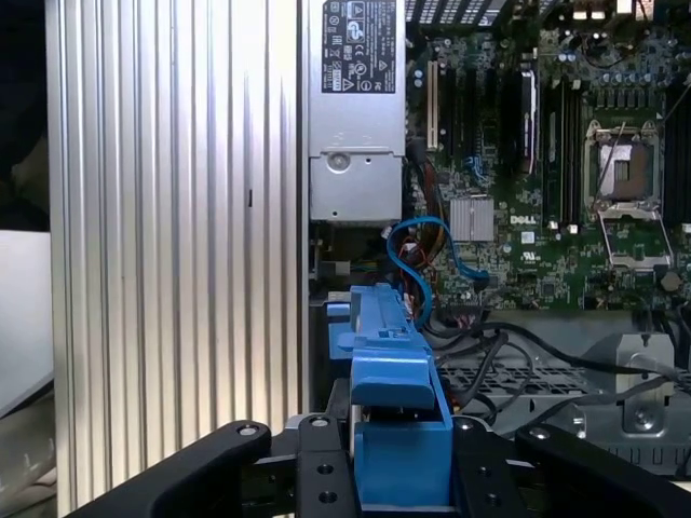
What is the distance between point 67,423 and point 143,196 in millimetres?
258

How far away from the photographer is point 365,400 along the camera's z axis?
0.110m

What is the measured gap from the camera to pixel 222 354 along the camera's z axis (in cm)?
45.6

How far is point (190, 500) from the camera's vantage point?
9.2 centimetres

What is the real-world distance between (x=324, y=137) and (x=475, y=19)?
9.39 inches

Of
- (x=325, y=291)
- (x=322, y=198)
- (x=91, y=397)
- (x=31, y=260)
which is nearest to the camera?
(x=322, y=198)

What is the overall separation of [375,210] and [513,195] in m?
0.211

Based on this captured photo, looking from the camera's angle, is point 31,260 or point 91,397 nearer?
point 91,397

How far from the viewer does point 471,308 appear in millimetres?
436

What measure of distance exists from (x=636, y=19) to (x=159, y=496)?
1.769 ft

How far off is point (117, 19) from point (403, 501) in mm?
532

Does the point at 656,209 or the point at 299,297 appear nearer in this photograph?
the point at 299,297

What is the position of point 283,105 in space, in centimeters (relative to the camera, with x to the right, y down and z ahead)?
(-6.5, -16.8, 45.0)

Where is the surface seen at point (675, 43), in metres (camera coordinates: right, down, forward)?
(0.336, -0.225, 0.431)

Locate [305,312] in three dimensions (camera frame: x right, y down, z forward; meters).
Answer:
(-0.027, 0.032, 0.291)

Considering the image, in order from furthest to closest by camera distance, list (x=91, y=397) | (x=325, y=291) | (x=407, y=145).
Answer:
(x=91, y=397), (x=407, y=145), (x=325, y=291)

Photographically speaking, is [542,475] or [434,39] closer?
[542,475]

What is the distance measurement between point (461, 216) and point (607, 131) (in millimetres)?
172

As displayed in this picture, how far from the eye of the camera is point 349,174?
0.951 feet

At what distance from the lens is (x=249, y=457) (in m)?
0.106

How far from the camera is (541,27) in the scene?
41.4 cm

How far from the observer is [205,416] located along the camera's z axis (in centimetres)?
45.6

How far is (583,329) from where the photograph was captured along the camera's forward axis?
453 mm
